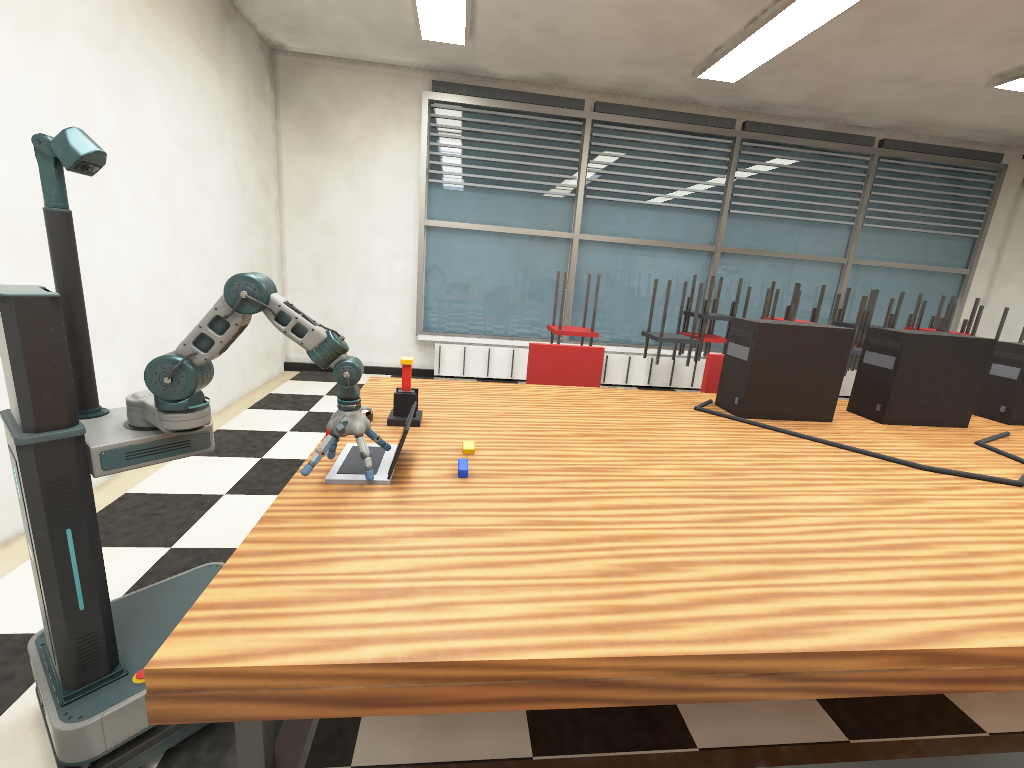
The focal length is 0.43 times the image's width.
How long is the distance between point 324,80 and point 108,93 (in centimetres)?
266.3

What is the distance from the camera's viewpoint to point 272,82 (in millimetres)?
4632

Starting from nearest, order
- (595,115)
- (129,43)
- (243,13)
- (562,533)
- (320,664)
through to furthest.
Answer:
(320,664), (562,533), (129,43), (243,13), (595,115)

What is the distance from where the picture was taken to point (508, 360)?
5417mm

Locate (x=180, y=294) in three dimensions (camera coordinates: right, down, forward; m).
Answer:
(-2.324, -0.627, 3.268)

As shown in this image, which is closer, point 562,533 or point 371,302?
point 562,533

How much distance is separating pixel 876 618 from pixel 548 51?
477.0cm

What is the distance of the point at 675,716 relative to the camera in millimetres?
1485

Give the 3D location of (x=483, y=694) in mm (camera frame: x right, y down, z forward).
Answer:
(-46, 497, 747)

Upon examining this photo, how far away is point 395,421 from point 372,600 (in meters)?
0.926

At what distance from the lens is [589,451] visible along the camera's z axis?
5.354ft

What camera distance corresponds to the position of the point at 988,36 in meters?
3.397

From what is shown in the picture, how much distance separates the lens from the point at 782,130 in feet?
17.194

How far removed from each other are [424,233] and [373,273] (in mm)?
726

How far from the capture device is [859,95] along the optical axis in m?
4.581

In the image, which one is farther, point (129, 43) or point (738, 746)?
point (129, 43)

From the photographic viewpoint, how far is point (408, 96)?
15.828 feet

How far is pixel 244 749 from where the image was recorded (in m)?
0.822

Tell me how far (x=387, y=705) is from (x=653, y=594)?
0.519 meters

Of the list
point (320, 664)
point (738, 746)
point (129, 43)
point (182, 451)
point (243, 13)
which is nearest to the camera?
point (320, 664)

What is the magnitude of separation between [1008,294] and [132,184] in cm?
904.2

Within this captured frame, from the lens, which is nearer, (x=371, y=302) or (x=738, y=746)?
(x=738, y=746)

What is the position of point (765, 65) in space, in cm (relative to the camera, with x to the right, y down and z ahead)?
(223.9, -281.3, 411.8)
